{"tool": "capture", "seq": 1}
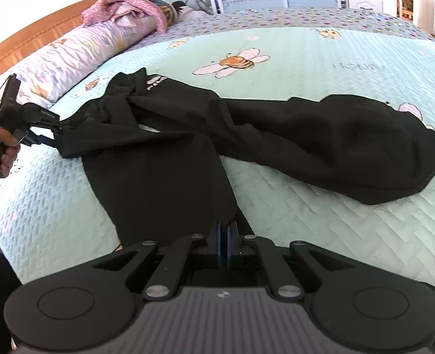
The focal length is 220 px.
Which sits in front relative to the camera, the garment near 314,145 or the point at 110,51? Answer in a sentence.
The closer one is the garment near 314,145.
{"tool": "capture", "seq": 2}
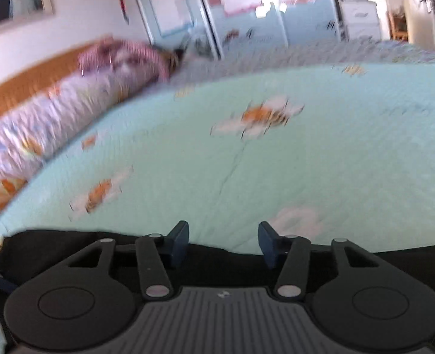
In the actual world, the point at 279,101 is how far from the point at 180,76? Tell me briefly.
Close to 0.888 m.
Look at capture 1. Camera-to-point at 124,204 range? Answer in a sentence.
It's roughly 0.227 m from the lens.
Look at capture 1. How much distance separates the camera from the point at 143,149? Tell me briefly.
Around 0.268 m.
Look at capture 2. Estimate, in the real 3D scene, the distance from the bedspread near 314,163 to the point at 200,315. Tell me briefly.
Best guess: 0.245 m.
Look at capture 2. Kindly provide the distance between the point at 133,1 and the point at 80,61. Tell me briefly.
Approximately 1.609 m.
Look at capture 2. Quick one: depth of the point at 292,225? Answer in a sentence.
The point at 292,225 sits about 0.194 m away.
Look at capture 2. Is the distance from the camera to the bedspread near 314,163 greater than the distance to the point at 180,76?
no
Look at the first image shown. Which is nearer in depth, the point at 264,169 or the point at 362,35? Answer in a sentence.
The point at 264,169 is closer to the camera.
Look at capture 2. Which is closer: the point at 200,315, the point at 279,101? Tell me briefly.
The point at 200,315.
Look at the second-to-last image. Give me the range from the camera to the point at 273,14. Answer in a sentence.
The camera is 0.895 m from the point at 273,14.
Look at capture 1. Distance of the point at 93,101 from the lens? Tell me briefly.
Depth: 0.452 m.
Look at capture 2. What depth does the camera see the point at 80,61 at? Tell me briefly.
Approximately 0.830 m.
